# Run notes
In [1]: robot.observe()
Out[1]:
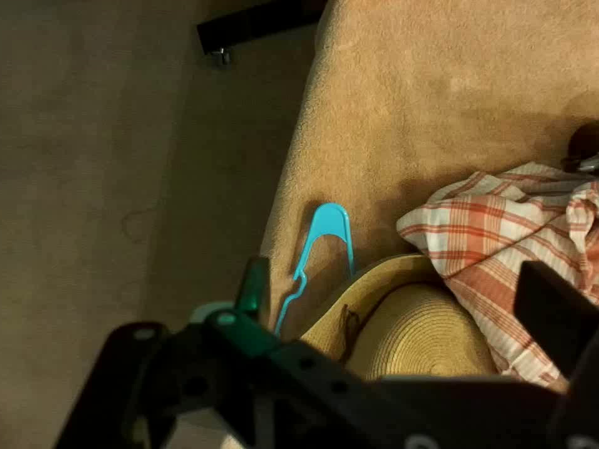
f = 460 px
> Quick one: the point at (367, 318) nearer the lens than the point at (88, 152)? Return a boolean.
True
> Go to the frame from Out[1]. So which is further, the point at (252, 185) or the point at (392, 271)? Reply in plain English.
Between the point at (252, 185) and the point at (392, 271), the more distant from the lens is the point at (252, 185).
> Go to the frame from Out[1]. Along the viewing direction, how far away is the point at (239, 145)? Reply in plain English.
The point at (239, 145) sits 1.27 metres from the camera.
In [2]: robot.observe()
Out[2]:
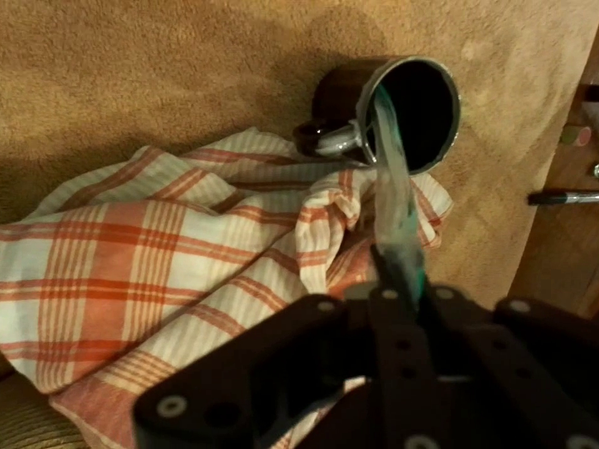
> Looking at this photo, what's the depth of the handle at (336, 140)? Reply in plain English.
In camera coordinates, the handle at (336, 140) has a depth of 0.27 metres.
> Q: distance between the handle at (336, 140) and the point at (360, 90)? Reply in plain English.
distance from the handle at (336, 140) to the point at (360, 90) is roughly 0.03 metres
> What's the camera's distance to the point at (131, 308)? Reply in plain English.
The point at (131, 308) appears at a camera distance of 0.23 metres.
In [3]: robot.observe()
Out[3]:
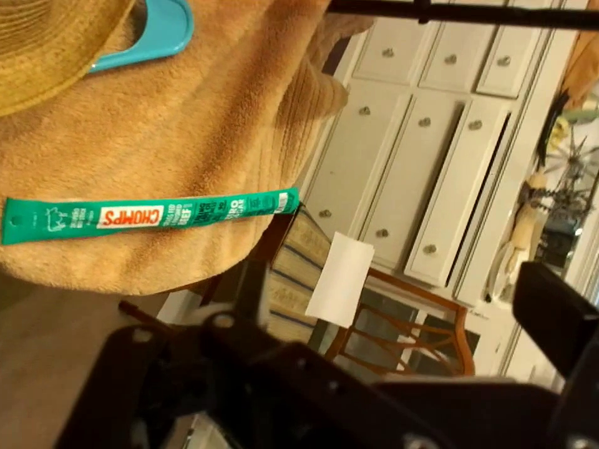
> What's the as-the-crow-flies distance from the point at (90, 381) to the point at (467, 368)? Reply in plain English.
distance from the point at (90, 381) to the point at (467, 368) is roughly 1.48 metres
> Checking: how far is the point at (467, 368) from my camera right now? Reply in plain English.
The distance between the lens and the point at (467, 368) is 1.40 metres.
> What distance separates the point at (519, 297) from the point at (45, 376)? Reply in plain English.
The Euclidean distance from the point at (519, 297) to the point at (45, 376) measures 1.35 metres.
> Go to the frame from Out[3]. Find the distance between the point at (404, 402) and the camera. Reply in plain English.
The point at (404, 402) appears at a camera distance of 0.08 metres.
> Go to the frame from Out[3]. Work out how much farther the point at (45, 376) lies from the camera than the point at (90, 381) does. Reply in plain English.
Relative to the point at (90, 381), the point at (45, 376) is further back by 1.12 metres.
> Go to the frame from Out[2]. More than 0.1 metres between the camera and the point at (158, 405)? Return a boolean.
False
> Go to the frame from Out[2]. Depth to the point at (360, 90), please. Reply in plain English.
The photo places the point at (360, 90) at a depth of 0.27 metres.
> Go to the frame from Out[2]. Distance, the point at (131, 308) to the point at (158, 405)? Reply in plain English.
As the crow flies, the point at (131, 308) to the point at (158, 405) is 0.16 metres.
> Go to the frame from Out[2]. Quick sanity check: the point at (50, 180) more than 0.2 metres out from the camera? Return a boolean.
True
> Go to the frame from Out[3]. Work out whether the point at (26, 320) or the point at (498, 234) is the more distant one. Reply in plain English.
Given the point at (26, 320) and the point at (498, 234), the farther one from the lens is the point at (498, 234).
